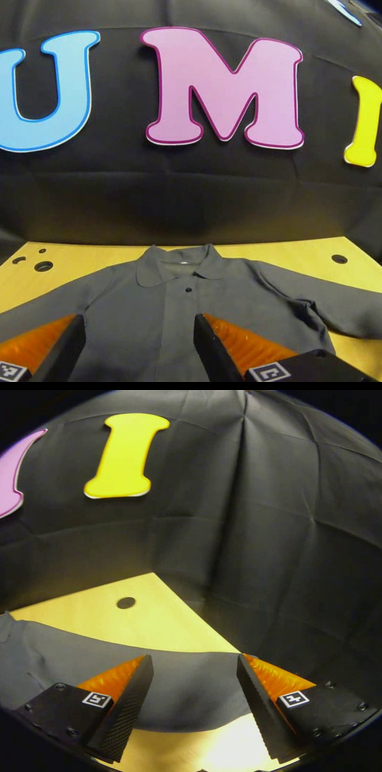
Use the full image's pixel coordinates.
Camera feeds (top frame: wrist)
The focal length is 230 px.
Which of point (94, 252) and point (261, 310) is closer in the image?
point (261, 310)

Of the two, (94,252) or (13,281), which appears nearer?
(13,281)

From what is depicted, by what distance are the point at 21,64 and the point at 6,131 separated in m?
0.19

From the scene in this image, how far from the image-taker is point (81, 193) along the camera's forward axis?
51.0 cm

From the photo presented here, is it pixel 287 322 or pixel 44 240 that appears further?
pixel 44 240

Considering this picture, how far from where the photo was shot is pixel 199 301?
1.316ft

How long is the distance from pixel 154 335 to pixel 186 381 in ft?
0.40

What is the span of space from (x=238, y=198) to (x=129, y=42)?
463 millimetres

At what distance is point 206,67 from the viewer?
1.333 ft

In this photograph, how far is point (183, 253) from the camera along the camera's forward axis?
57.1 cm

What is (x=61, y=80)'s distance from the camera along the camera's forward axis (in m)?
0.38

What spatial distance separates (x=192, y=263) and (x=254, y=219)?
204 millimetres

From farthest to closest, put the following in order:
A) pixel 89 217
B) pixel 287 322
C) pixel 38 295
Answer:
pixel 89 217
pixel 38 295
pixel 287 322

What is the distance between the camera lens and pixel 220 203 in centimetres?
55.6

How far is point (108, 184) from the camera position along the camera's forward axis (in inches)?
19.86

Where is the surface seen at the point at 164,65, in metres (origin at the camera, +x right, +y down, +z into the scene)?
(-0.035, -0.285, 0.398)

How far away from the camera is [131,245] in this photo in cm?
61.6

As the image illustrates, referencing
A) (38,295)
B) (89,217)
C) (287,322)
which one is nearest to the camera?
(287,322)

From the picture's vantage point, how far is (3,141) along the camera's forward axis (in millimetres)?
399

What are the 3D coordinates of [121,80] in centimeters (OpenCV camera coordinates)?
(-12.3, -25.9, 40.3)

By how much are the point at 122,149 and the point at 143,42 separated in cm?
27.1

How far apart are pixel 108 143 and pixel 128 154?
2.03 inches

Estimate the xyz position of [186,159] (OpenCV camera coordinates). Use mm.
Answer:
(-8, -77, 493)
